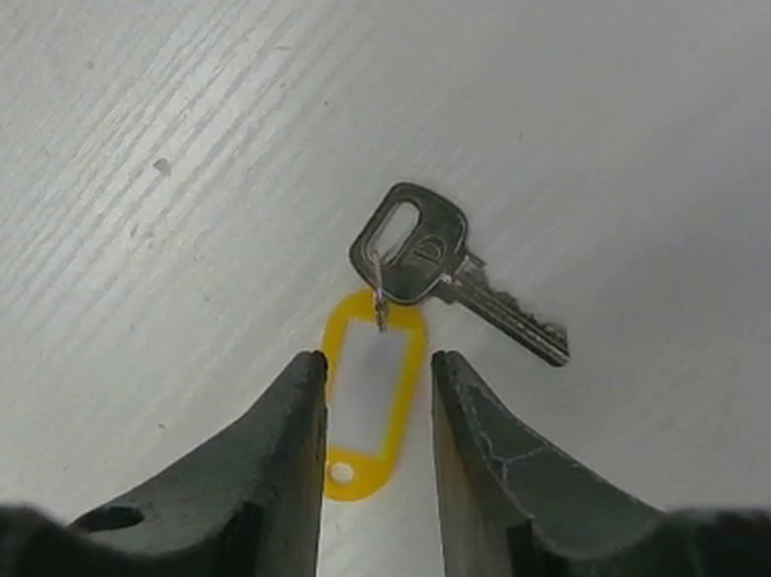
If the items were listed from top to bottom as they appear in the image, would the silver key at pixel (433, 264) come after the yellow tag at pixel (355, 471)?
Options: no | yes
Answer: no
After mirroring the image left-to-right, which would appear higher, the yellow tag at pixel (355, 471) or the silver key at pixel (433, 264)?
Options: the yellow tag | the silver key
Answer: the silver key
